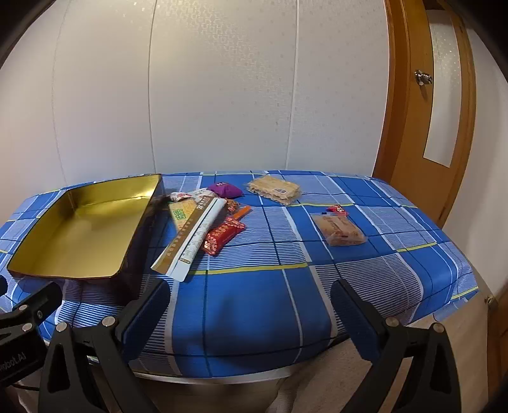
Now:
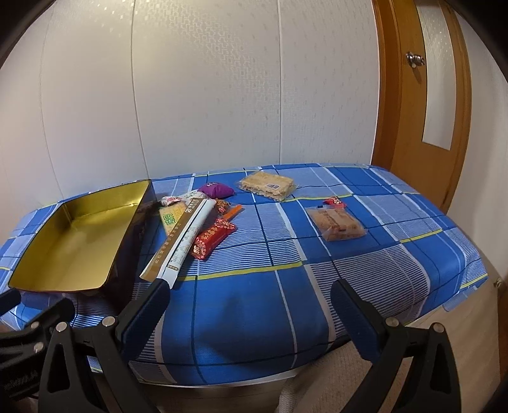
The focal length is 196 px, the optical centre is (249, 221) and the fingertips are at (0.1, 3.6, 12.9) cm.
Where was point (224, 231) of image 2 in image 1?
[234, 230]
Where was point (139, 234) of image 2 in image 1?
[149, 227]
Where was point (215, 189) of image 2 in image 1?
[225, 189]
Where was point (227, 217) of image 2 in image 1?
[236, 216]
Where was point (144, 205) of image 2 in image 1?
[153, 198]
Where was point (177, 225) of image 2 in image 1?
[189, 220]
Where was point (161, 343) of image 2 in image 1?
[171, 333]
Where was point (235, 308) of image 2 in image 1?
[245, 302]
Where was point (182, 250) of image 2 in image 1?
[194, 245]
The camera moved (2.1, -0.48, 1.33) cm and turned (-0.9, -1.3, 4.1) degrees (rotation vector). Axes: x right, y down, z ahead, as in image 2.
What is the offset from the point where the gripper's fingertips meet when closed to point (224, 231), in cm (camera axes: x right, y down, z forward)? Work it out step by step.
Match in image 1: (234, 230)
Lens distortion: small
Corrected for the turn = (234, 230) rotated by (0.9, 1.3, -4.1) degrees = (239, 228)
Disparity in x = 239 - 224 = 15 px
Pixels from centre = 239 - 249 = -10 px
Depth = (focal length × move right - pixels from centre × move ahead) / disparity = (196 × 2.1 - (-10) × 1.33) / 15 = (411.6 - (-13.3)) / 15 = 424.9 / 15 = 28.3 cm
Right of the camera = (x - centre x) × depth / focal length = (224 - 249) × 28.3 / 196 = -3.6 cm
Down from the camera = (y - centre y) × depth / focal length = (231 - 221) × 28.3 / 196 = 1.4 cm
Offset = (right, down, depth) - fingertips = (-3.6, 1.4, 28.3) - (0.1, 3.6, 12.9) = (-3.7, -2.2, 15.4) cm
Between the fingers? no
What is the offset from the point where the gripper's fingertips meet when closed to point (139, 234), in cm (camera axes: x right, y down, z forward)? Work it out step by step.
Match in image 1: (149, 227)
Lens distortion: too large to triangulate
Depth ≈ 26.6 cm
Right of the camera ≈ -16.9 cm
Down from the camera ≈ 2.0 cm
Offset = (right, down, depth) - fingertips = (-16.9, 2.0, 26.6) - (0.1, 3.6, 12.9) = (-17.0, -1.6, 13.7) cm
Between the fingers? no
